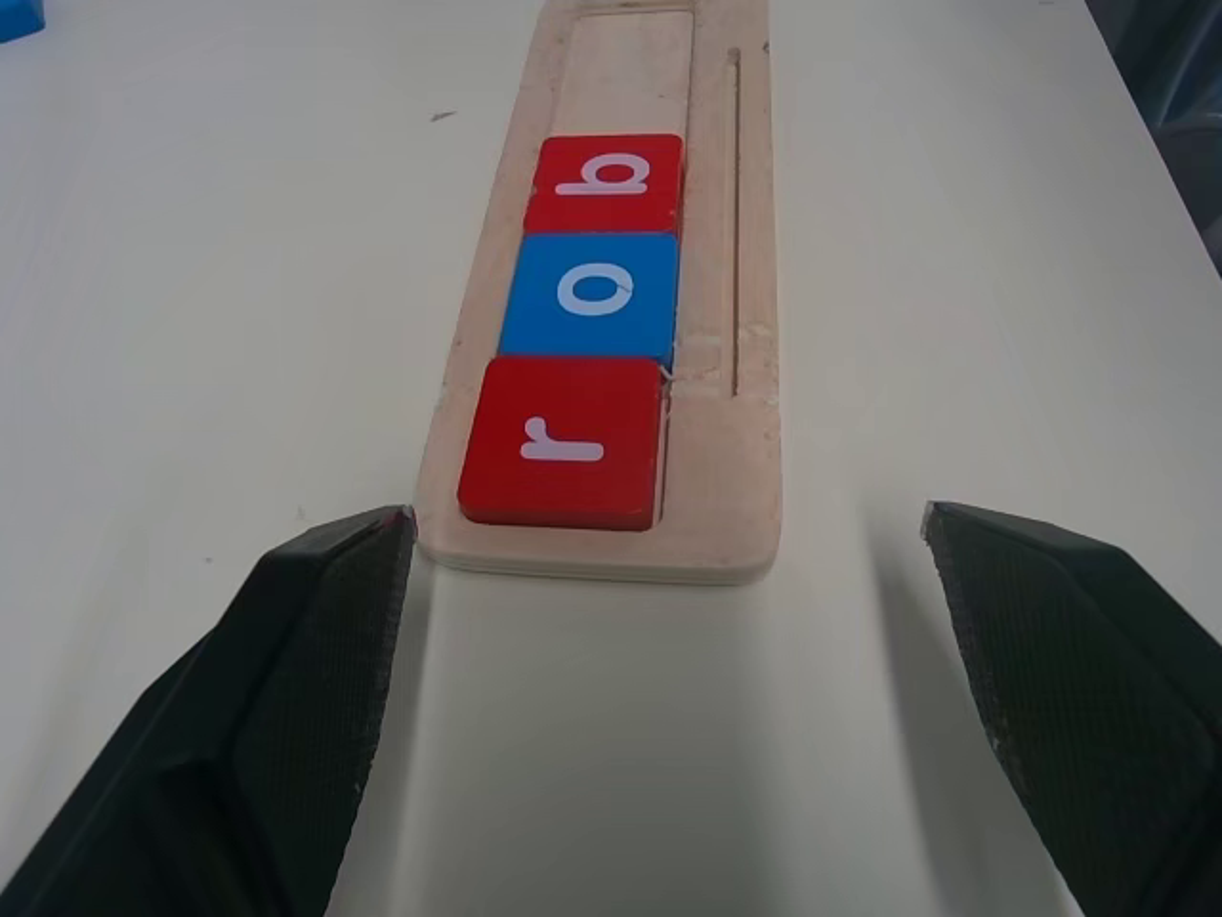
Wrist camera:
Measured in 3D, the distance from the wooden tray located at (613,67) to the blue block located at (592,295) is 8.6 cm.
The width across the blue block located at (592,295) works out to 3.1 cm.
The distance from the camera to the wooden tray comes out to 19.1 cm.
